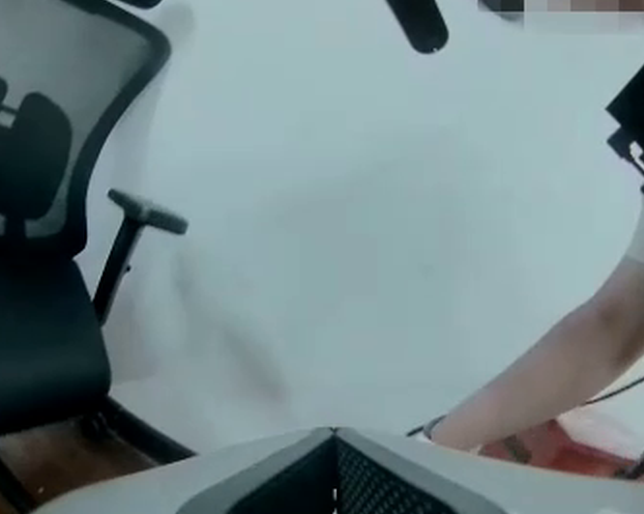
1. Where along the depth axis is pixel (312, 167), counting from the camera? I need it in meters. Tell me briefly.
0.51 m, roughly.
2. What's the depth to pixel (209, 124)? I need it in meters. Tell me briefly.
Depth: 0.55 m.
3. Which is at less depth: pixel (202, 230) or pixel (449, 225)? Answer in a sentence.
It looks like pixel (449, 225) is nearer.
